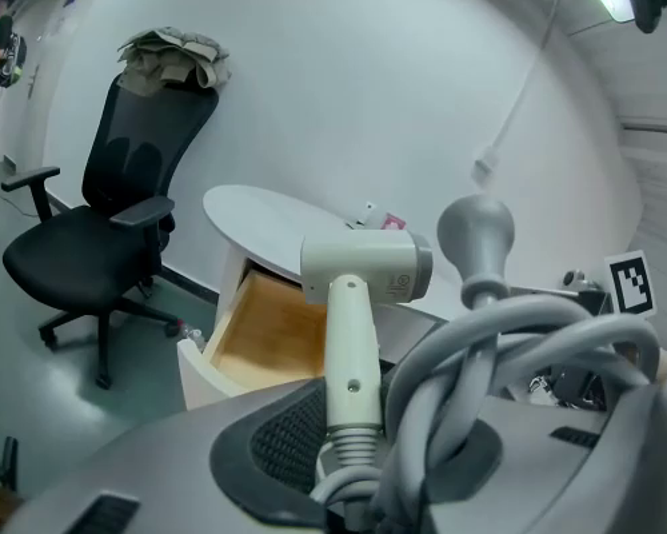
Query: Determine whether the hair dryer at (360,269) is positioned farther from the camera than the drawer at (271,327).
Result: No
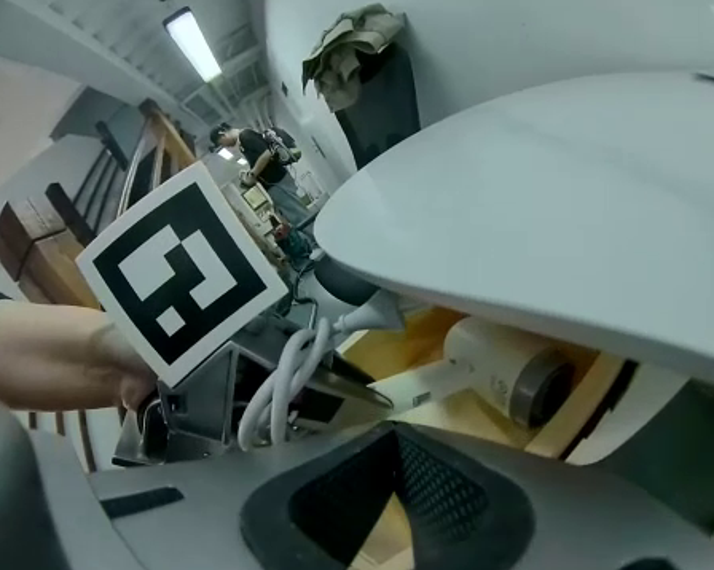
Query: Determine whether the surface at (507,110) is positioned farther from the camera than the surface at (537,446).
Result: Yes
